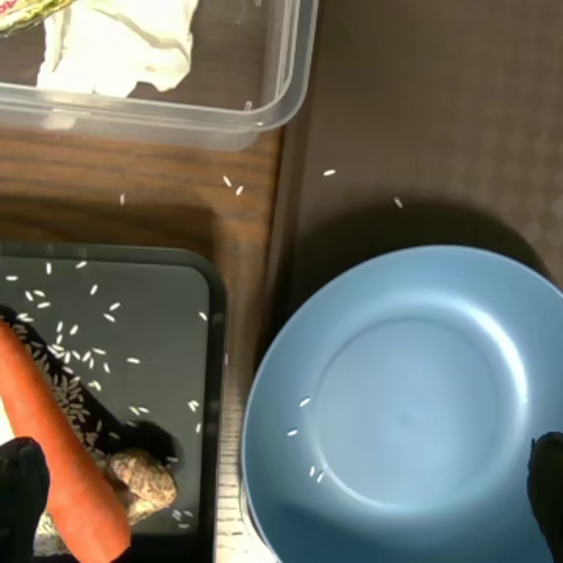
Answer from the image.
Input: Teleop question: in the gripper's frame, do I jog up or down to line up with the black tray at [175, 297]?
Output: Down.
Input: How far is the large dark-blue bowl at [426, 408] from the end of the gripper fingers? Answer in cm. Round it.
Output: About 23 cm.
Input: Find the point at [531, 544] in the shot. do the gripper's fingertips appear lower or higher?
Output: Higher.
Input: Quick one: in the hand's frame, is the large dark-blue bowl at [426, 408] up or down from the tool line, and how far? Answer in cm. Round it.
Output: Down 13 cm.
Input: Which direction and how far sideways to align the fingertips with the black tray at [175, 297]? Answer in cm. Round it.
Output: Left 6 cm.
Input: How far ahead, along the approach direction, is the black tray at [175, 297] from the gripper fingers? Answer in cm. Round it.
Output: About 18 cm.
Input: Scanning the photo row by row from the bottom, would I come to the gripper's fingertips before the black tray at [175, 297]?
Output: Yes.
